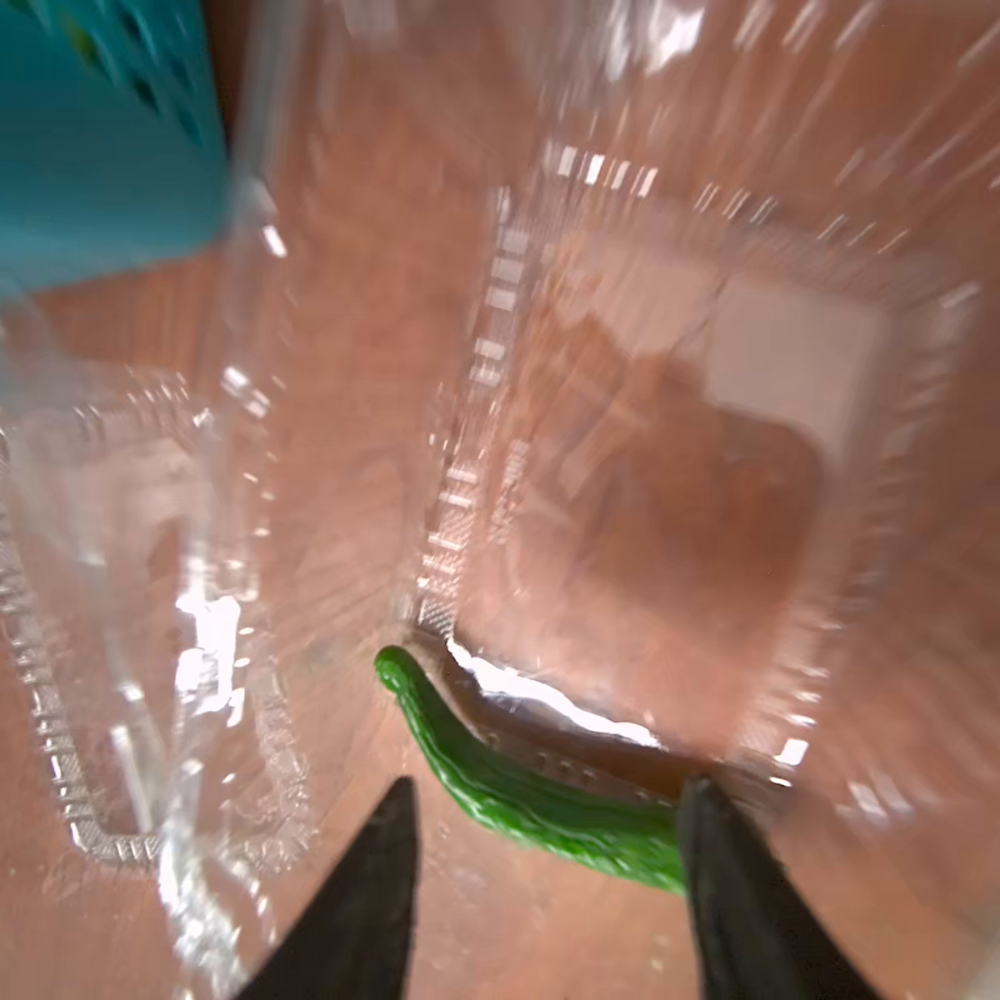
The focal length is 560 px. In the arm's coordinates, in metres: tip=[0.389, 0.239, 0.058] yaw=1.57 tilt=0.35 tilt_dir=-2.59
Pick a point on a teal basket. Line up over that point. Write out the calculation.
Teal basket: at (3, 137)
Where the gripper would land: (605, 682)
Error right in the image ≈ -0.082 m
Error up in the image ≈ 0.099 m
Image right, in the arm's axes = (cos(yaw), sin(yaw)) = (cos(1.57), sin(1.57)) = (0.001, 1.000)
Image up, in the arm's axes = (-sin(yaw), cos(yaw)) = (-1.000, 0.001)
Move = error right × image right + error up × image up = -0.082 × (0.001, 1.000) + 0.099 × (-1.000, 0.001) = (-0.099, -0.082) m
Goal = tip + move = (0.389, 0.239) + (-0.099, -0.082) = (0.290, 0.157) m
Length of the move = √((-0.099)² + (-0.082)²) = 0.129 m
Lined up to begin with (within 0.02 m)? 0.129 ≥ 0.02, so no
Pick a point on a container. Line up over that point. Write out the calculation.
Container: at (787, 377)
Where the gripper would land: (605, 682)
Error right in the image ≈ 0.038 m
Error up in the image ≈ 0.070 m
Image right, in the arm's axes = (cos(yaw), sin(yaw)) = (cos(1.57), sin(1.57)) = (0.001, 1.000)
Image up, in the arm's axes = (-sin(yaw), cos(yaw)) = (-1.000, 0.001)
Move = error right × image right + error up × image up = 0.038 × (0.001, 1.000) + 0.070 × (-1.000, 0.001) = (-0.070, 0.038) m
Goal = tip + move = (0.389, 0.239) + (-0.070, 0.038) = (0.319, 0.277) m
Length of the move = √((-0.070)² + 0.038²) = 0.080 m
Lined up to begin with (within 0.02 m)? 0.080 ≥ 0.02, so no
